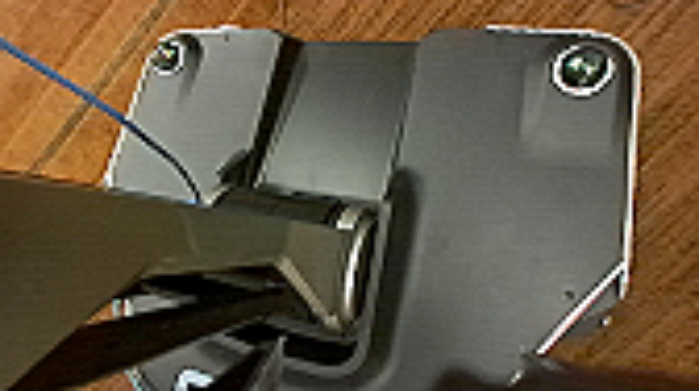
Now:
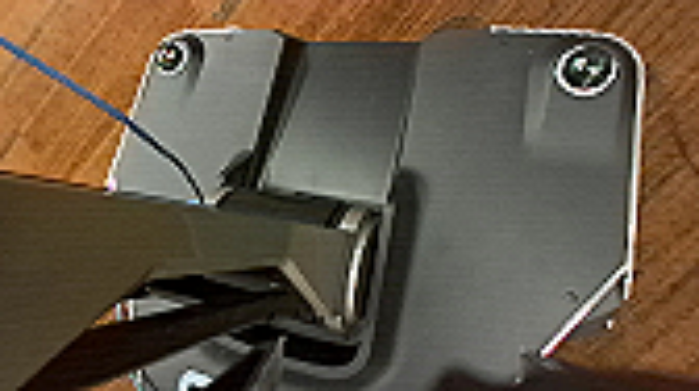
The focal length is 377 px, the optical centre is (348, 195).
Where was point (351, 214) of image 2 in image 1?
[347, 214]
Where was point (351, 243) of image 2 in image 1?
[347, 242]
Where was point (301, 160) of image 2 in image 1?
[299, 159]
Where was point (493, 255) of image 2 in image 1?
[490, 254]
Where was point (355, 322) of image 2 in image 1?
[351, 321]
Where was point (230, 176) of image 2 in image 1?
[227, 176]
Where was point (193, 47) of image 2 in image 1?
[189, 47]
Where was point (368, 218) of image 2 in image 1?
[364, 218]
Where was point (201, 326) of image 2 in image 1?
[197, 324]
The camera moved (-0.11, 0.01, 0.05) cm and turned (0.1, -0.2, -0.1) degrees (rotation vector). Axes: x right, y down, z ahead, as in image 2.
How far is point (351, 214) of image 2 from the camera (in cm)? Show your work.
Same point in image 1: (347, 214)
Lens distortion: small
Corrected for the turn = (347, 214) rotated by (-0.1, 0.2, 0.1) degrees = (348, 215)
Disparity in x = 348 - 351 = -3 px, too small to triangulate
Estimated depth ≈ 34.3 cm
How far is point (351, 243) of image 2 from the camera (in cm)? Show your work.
Same point in image 1: (347, 242)
Lens distortion: small
Corrected for the turn = (347, 242) rotated by (-0.1, 0.2, 0.1) degrees = (348, 243)
Disparity in x = 348 - 351 = -3 px, too small to triangulate
Estimated depth ≈ 33.0 cm
